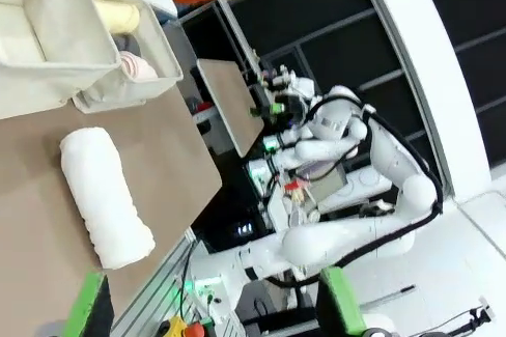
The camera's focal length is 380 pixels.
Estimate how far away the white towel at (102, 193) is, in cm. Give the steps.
Real size ≈ 20.2 cm
Endpoints: (76, 130), (132, 263)
Size in the image = sqrt((132 - 76)^2 + (263 - 130)^2) = 144 px
Depth = focal length * real size / size in the image = 380 * 20.2 / 144 = 53.3 cm
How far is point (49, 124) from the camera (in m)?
0.54
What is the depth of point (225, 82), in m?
2.33
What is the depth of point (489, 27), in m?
3.03
